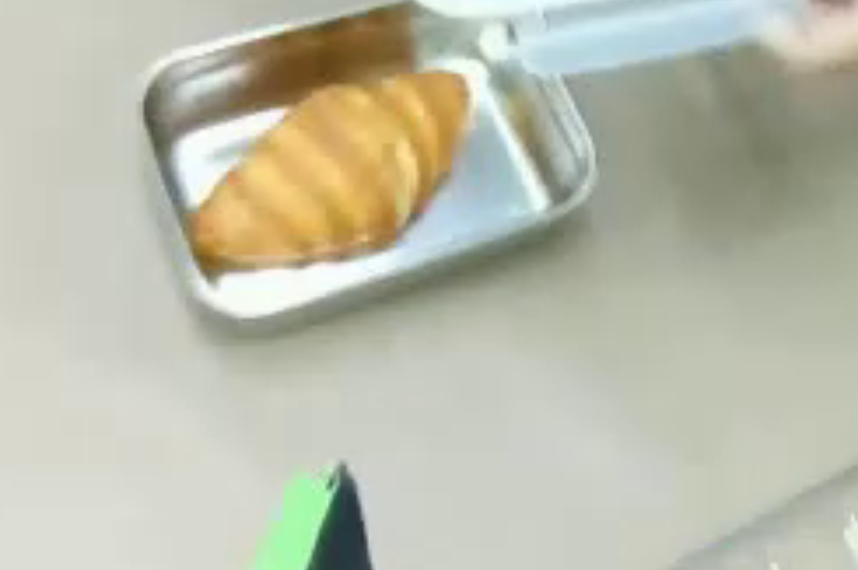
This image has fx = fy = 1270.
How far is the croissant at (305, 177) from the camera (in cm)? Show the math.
Real size ≈ 11.2 cm
Edges: (210, 193), (456, 152)
Size in pixels = √((456 - 210)² + (193 - 152)²) = 249 px
Distance = focal length × real size / size in pixels = 1270 × 11.2 / 249 = 57.1 cm
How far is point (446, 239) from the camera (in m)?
0.574
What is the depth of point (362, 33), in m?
0.574
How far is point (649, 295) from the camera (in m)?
0.586
